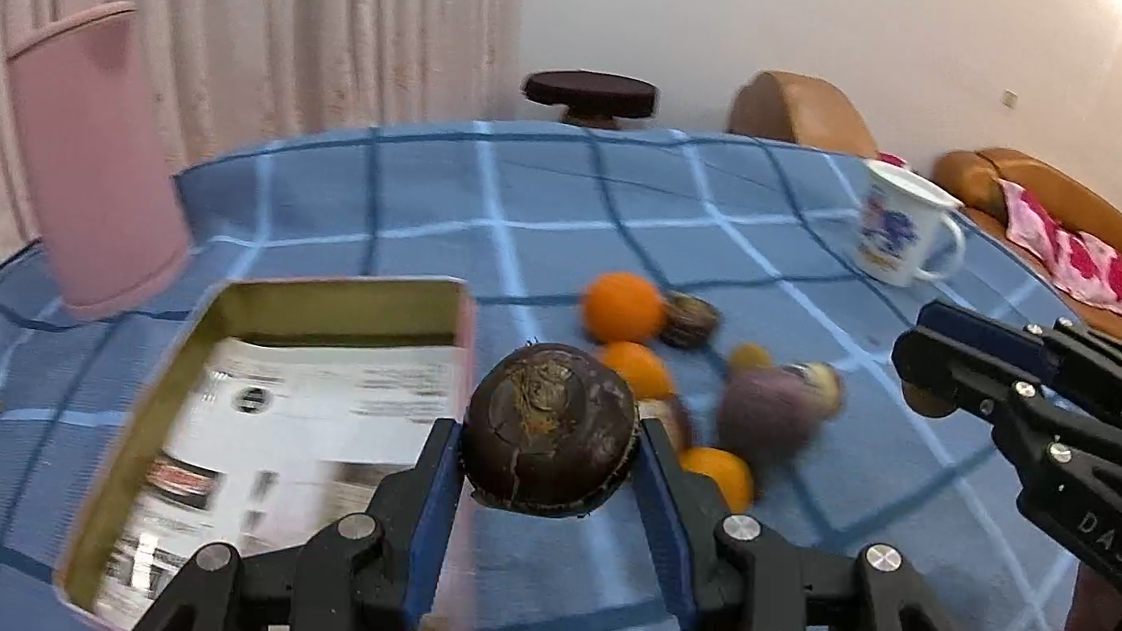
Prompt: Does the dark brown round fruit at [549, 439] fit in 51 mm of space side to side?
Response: Yes.

